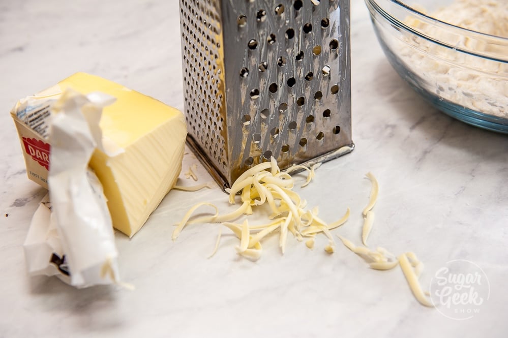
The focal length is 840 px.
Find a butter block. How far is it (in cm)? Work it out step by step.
Pixel: (124, 146)
Opposite edges: (22, 100), (176, 179)
Size in the image = sqrt((176 - 22)**2 + (179 - 100)**2) = 173 px
True size ~ 12.3 cm
Depth = focal length * true size / size in the image = 840 * 12.3 / 173 = 59.7 cm
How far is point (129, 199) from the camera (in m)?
0.585
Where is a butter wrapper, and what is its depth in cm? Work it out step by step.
Pixel: (71, 197)
Opposite edges: (68, 89), (76, 286)
Size in the image = sqrt((76 - 68)**2 + (286 - 89)**2) = 197 px
True size ~ 12.3 cm
Depth = focal length * true size / size in the image = 840 * 12.3 / 197 = 52.4 cm
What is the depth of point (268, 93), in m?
0.613
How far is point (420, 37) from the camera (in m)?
0.658
